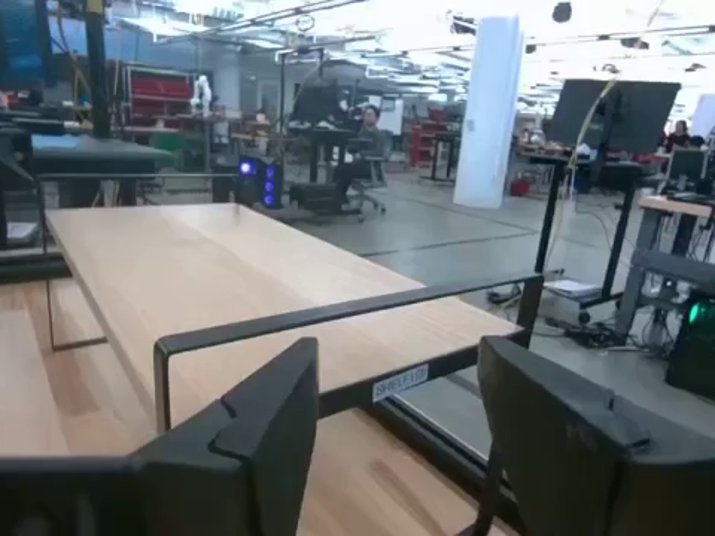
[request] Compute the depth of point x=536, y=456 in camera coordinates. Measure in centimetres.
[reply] about 7.9 centimetres
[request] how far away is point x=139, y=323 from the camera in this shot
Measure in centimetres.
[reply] about 24.2 centimetres
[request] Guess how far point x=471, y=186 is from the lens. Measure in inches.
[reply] about 203.0 inches
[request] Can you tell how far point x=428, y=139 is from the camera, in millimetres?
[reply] about 5282 millimetres
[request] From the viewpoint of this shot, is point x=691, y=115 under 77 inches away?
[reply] no
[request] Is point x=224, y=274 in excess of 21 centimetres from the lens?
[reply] yes
